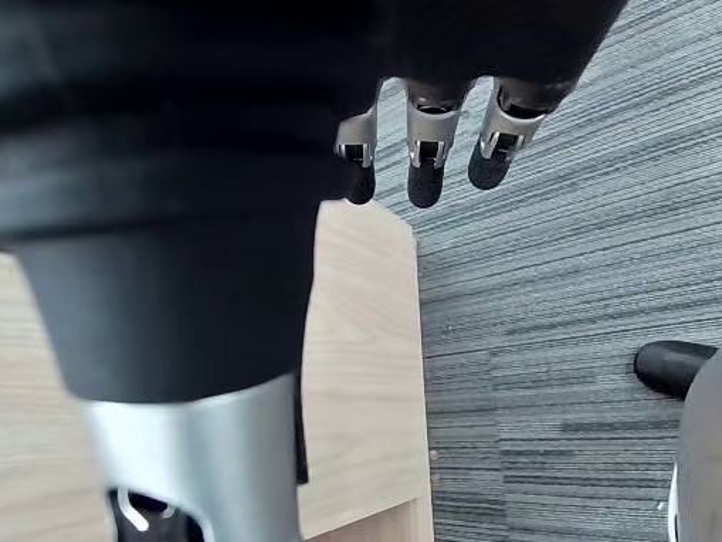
Operator: What distance is the spot at pixel <98, 467> from the camera at? Reply in plain English.
Robot: 280 mm from the camera.
Operator: Roughly how far is the spot at pixel <118, 518> from the spot at pixel <612, 327> in the actual scene? Reply in plain English.
Robot: I get 636 mm.
Operator: distance from camera to the spot at pixel <687, 285>? Reply in plain English.
Robot: Maybe 528 mm.
Operator: Which sits closer to the camera, the spot at pixel <73, 447> or the spot at pixel <616, 342>, in this frame? Reply in plain English.
Robot: Going with the spot at pixel <73, 447>.
